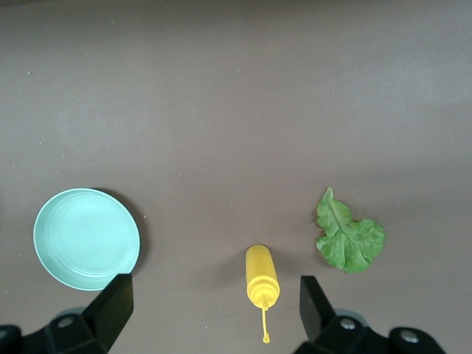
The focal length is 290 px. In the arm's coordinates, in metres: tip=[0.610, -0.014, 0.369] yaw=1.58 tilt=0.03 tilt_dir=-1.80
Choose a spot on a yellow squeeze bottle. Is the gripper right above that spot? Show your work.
Yellow squeeze bottle: at (261, 276)
Where the gripper would land: (235, 188)
Offset right in the picture ~ 0.039 m
Offset up in the picture ~ -0.111 m
Picture right, in the arm's axes = (cos(yaw), sin(yaw)) = (cos(1.58), sin(1.58)) = (-0.009, 1.000)
Picture up, in the arm's axes = (-sin(yaw), cos(yaw)) = (-1.000, -0.009)
Move = offset right * picture right + offset up * picture up = 0.039 * (-0.009, 1.000) + (-0.111) * (-1.000, -0.009) = (0.111, 0.040) m
New position = tip + move = (0.610, -0.014) + (0.111, 0.040) = (0.721, 0.026) m
Distance to move = sqrt(0.111**2 + 0.040**2) = 0.118 m
Lined up (within 0.02 m)? 0.118 >= 0.02, so no
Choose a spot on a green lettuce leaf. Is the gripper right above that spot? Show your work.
Green lettuce leaf: at (351, 243)
Where the gripper would land: (235, 188)
Offset right in the picture ~ 0.216 m
Offset up in the picture ~ -0.105 m
Picture right, in the arm's axes = (cos(yaw), sin(yaw)) = (cos(1.58), sin(1.58)) = (-0.009, 1.000)
Picture up, in the arm's axes = (-sin(yaw), cos(yaw)) = (-1.000, -0.009)
Move = offset right * picture right + offset up * picture up = 0.216 * (-0.009, 1.000) + (-0.105) * (-1.000, -0.009) = (0.103, 0.217) m
New position = tip + move = (0.610, -0.014) + (0.103, 0.217) = (0.713, 0.203) m
Distance to move = sqrt(0.103**2 + 0.217**2) = 0.240 m
Lined up (within 0.02 m)? 0.240 >= 0.02, so no
